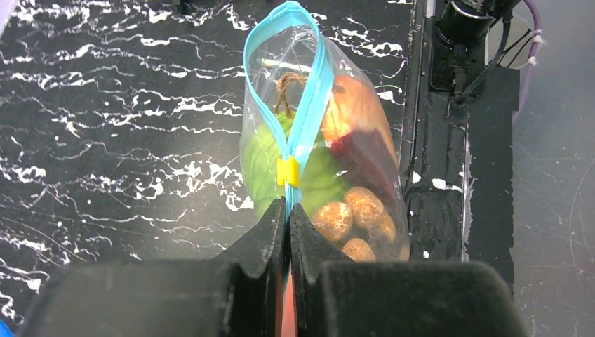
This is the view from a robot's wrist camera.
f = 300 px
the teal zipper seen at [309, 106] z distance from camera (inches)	5.9
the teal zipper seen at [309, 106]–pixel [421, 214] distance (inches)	11.0
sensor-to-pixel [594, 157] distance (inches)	14.4
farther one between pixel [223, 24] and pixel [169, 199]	pixel [223, 24]
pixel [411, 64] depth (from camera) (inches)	16.9
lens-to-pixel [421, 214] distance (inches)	14.5
